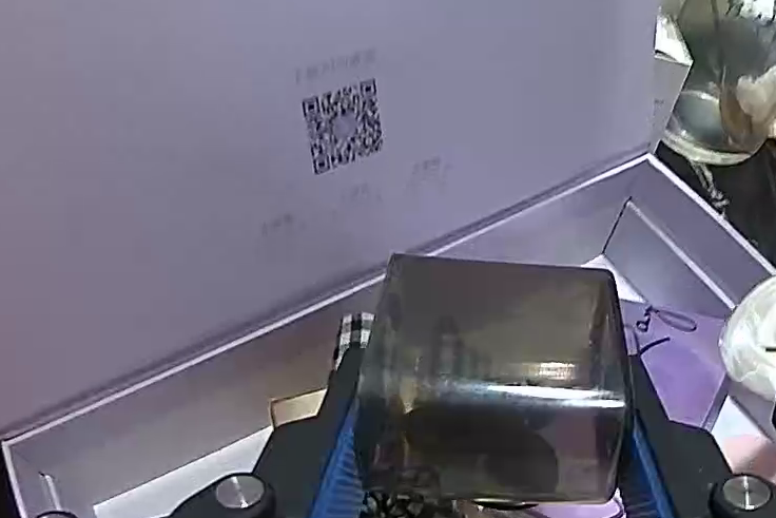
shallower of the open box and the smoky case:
smoky case
